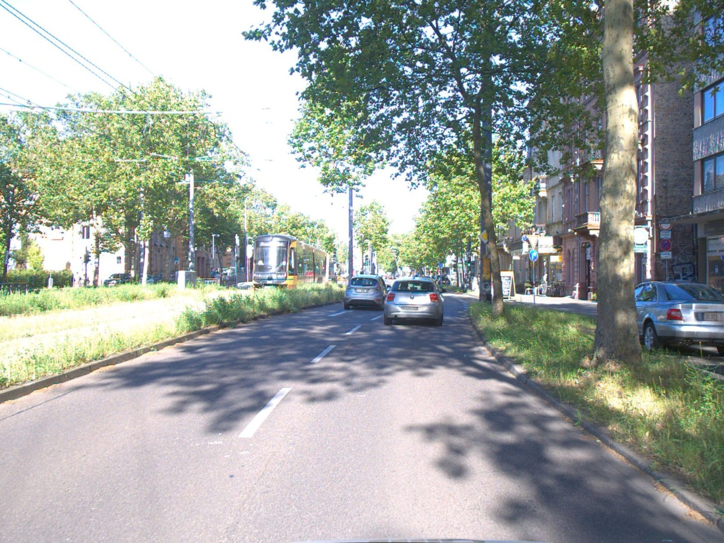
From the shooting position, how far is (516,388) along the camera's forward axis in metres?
9.95

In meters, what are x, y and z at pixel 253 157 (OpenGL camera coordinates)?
(-11.89, 11.88, -80.20)

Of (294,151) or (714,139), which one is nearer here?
(714,139)

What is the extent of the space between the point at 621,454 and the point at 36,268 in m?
84.1

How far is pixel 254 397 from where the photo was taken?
30.1ft

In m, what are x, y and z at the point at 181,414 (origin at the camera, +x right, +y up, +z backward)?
(-1.94, -1.47, -7.96)

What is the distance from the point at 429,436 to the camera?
6916 millimetres

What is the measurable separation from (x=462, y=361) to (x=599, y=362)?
3484 mm

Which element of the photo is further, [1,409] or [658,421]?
[1,409]

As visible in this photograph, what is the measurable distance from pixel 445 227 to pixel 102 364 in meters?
45.0

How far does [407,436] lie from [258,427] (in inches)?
60.7

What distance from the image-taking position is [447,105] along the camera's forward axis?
82.5ft

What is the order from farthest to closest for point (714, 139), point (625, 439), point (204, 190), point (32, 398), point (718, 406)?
point (204, 190), point (714, 139), point (32, 398), point (718, 406), point (625, 439)

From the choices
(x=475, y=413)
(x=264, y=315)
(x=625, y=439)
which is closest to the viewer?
(x=625, y=439)

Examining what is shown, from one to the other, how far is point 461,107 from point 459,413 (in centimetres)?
1423

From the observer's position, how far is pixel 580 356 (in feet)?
34.5

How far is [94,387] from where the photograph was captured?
9.74 metres

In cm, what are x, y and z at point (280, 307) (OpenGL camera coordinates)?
(-289, -122, -2600)

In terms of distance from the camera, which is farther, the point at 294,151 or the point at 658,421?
the point at 294,151

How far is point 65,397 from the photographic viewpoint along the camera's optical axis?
9008 millimetres

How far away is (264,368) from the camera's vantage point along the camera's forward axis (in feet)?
39.0

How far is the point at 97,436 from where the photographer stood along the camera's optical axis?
6.95m

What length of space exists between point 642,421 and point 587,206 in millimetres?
44134
